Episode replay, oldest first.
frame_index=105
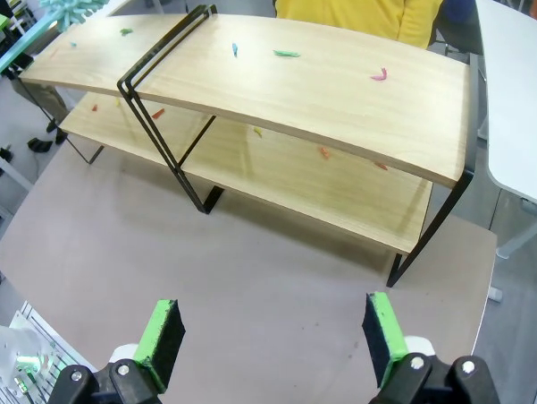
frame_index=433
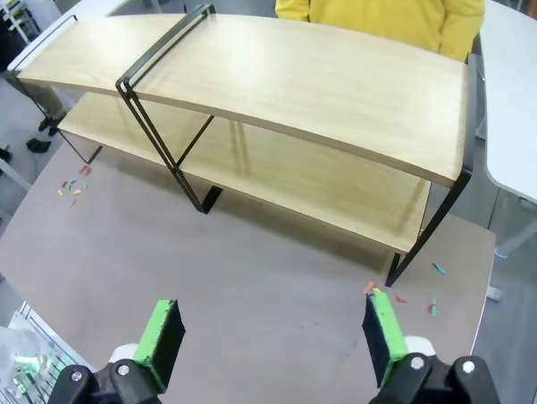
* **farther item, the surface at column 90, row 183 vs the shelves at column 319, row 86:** The surface at column 90, row 183
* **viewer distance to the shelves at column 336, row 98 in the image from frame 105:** 32.7 cm
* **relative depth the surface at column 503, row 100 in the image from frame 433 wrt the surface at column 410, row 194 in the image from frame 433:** 28.0 cm
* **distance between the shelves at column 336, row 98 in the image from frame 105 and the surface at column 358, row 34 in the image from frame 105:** 14.1 cm
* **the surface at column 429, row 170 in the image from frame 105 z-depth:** 27.1 cm
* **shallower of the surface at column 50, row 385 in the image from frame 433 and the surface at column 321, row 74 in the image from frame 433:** The surface at column 321, row 74 in the image from frame 433
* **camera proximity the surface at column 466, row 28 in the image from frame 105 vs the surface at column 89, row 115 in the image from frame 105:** The surface at column 89, row 115 in the image from frame 105
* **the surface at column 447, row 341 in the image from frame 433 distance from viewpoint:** 47.7 cm
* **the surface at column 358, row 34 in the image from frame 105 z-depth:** 38.6 cm
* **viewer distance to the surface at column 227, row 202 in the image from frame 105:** 68.1 cm
